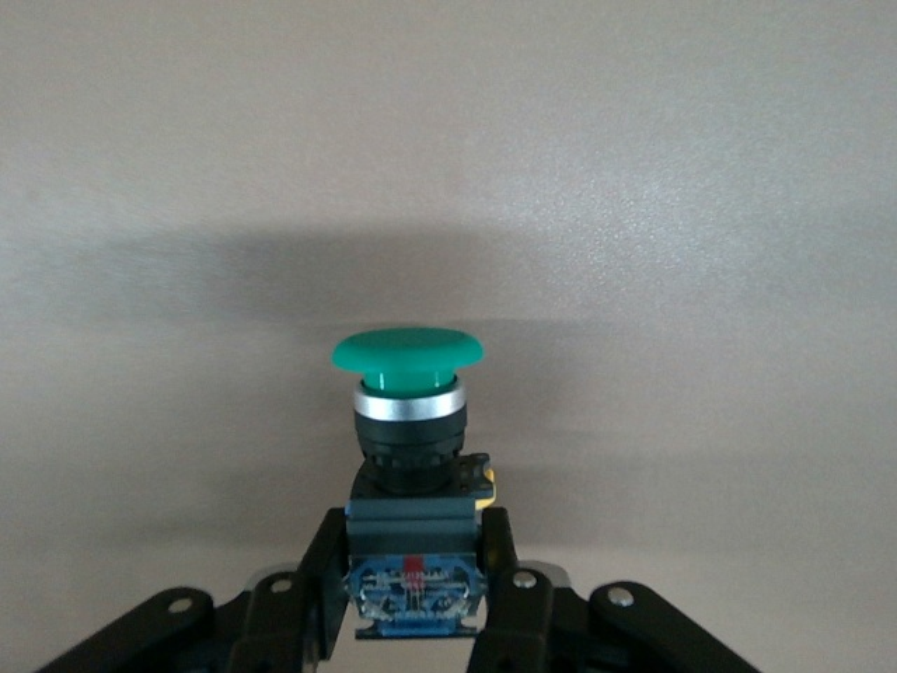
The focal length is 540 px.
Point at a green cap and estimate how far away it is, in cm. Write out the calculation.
Pixel: (400, 361)
Edges: (332, 362), (475, 362)
Size in pixels = 475 - 332 = 143 px
Actual size ≈ 3.6 cm
Depth = focal length × actual size / size in pixels = 540 × 3.6 / 143 = 13.6 cm
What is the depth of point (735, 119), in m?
0.160
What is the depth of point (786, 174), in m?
0.162
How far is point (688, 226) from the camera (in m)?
0.166
